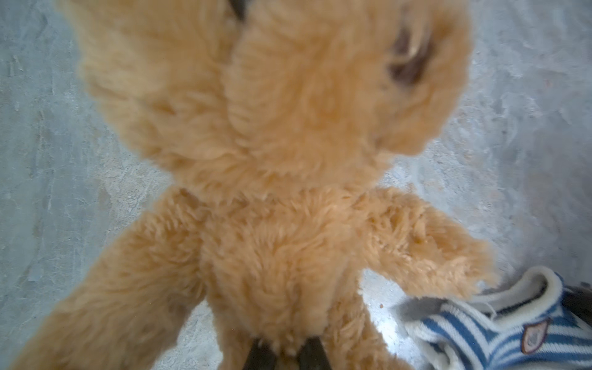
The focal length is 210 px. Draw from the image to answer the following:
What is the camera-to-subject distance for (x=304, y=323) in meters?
0.066

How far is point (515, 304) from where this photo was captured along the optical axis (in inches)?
8.66

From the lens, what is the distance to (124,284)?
0.071 meters

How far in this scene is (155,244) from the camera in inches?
3.02

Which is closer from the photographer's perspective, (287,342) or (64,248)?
(287,342)

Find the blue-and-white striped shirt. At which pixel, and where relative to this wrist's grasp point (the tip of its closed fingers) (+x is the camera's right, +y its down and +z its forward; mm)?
(512, 333), offset (222, 72, 106)

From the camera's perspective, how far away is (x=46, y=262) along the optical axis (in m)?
0.220

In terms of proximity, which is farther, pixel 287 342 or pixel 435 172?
pixel 435 172

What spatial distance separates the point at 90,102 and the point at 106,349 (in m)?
0.289

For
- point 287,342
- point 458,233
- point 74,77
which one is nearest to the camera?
point 287,342

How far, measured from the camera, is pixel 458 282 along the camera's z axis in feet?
0.288

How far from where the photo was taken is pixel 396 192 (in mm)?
104

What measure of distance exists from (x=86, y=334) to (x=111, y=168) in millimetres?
225

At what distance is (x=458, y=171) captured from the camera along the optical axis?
0.780 ft

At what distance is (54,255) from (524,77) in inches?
22.70

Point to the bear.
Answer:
[272, 160]

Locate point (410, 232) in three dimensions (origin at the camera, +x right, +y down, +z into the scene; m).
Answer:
(0.057, 0.015, 0.094)

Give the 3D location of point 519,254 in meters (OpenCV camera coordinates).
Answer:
(0.259, 0.059, 0.228)

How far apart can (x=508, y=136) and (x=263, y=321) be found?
1.118ft
